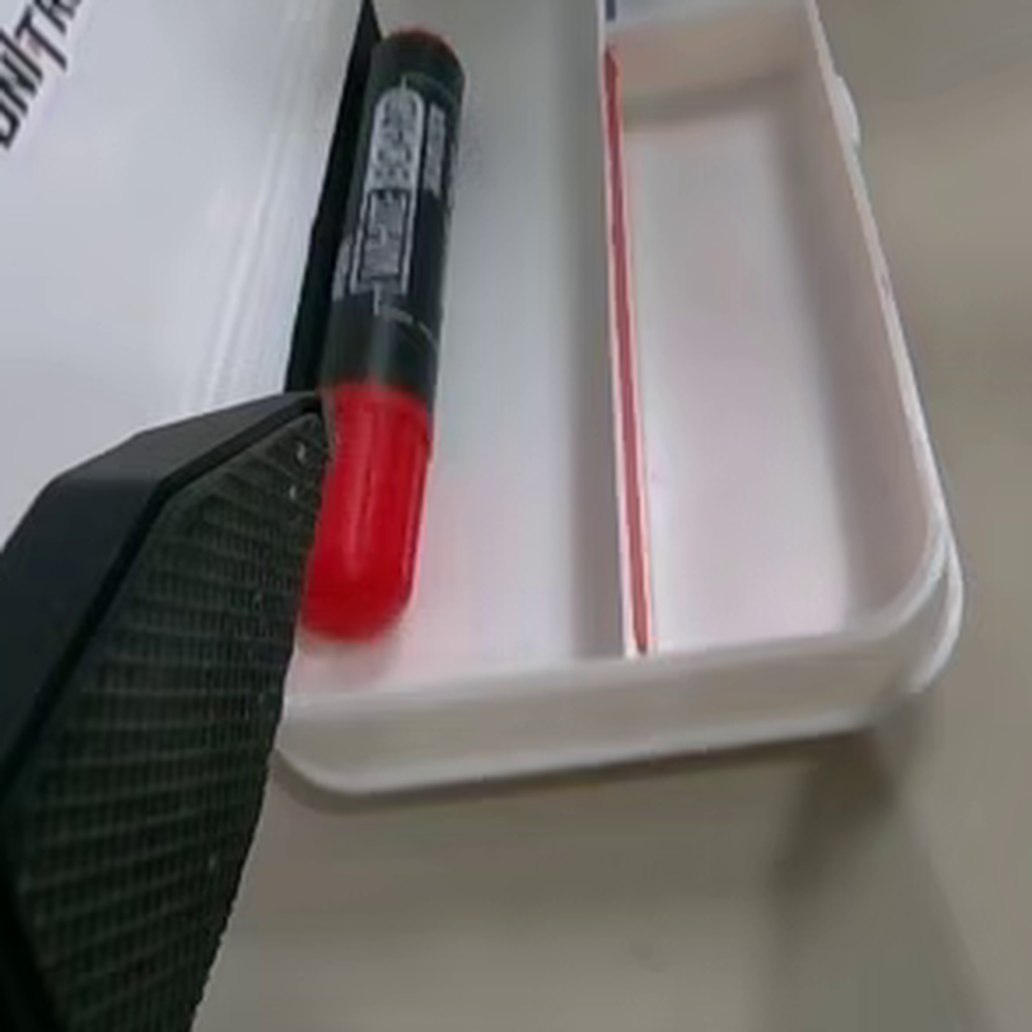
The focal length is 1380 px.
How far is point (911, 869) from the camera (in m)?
0.143
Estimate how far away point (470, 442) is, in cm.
19.0
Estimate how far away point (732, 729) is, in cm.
14.5
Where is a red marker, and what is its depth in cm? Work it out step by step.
Pixel: (383, 323)
Edge pixels: (329, 331), (440, 340)
Span in pixels = sqrt((440 - 329)**2 + (340 - 331)**2) = 111 px
Real span ~ 1.5 cm
Distance = focal length * real span / span in pixels = 1380 * 1.5 / 111 = 18.6 cm
